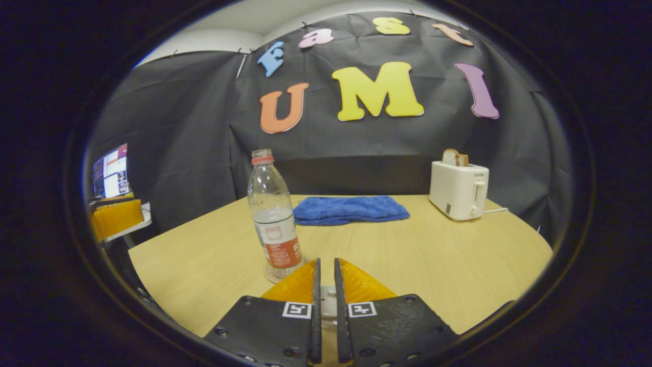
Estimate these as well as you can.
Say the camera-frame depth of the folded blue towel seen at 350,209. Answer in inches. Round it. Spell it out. Nineteen inches
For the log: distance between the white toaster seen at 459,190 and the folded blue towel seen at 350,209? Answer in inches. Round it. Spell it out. Thirteen inches
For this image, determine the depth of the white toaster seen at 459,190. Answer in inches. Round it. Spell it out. Thirteen inches
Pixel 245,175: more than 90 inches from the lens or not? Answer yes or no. No
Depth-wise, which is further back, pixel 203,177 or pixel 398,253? Pixel 203,177
